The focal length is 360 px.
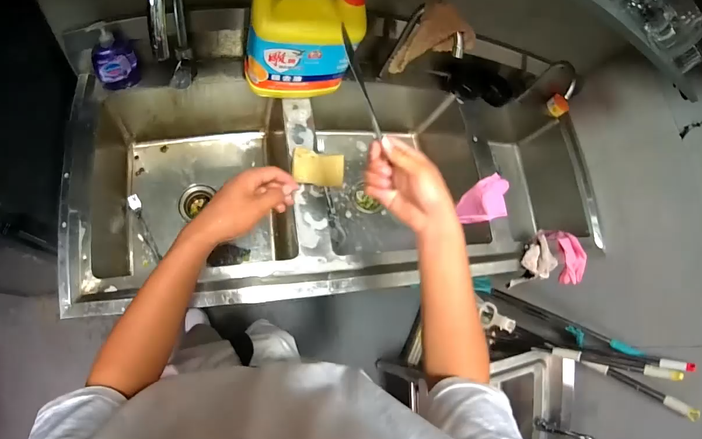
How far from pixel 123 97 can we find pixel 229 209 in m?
0.552

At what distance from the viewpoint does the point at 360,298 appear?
1409 millimetres

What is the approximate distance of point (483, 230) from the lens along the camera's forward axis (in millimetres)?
840

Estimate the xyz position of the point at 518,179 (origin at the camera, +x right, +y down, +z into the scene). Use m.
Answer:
(0.643, -0.170, 1.272)

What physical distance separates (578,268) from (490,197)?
392mm

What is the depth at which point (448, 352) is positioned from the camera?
401mm

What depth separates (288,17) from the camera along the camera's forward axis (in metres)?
0.530

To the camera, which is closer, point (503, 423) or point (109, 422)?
point (109, 422)

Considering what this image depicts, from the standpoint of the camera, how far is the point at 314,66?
645 millimetres

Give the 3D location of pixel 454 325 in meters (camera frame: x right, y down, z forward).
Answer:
(0.126, 0.121, 0.400)

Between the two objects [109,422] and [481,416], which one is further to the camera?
[481,416]

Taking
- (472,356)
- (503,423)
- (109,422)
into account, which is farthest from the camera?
(472,356)

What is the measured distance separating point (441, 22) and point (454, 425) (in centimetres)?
61.5

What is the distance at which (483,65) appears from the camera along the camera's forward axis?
0.981m

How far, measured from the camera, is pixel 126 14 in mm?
536

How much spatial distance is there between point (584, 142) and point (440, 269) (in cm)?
98.4

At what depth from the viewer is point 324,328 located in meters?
1.447

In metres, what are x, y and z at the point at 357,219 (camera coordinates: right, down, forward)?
(0.018, -0.001, 0.997)

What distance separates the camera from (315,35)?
22.45 inches

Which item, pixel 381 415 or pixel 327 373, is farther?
pixel 327 373

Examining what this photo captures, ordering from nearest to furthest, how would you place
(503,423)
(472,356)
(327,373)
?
1. (503,423)
2. (472,356)
3. (327,373)

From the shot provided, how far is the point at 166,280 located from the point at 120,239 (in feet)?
1.595

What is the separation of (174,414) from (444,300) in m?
0.317
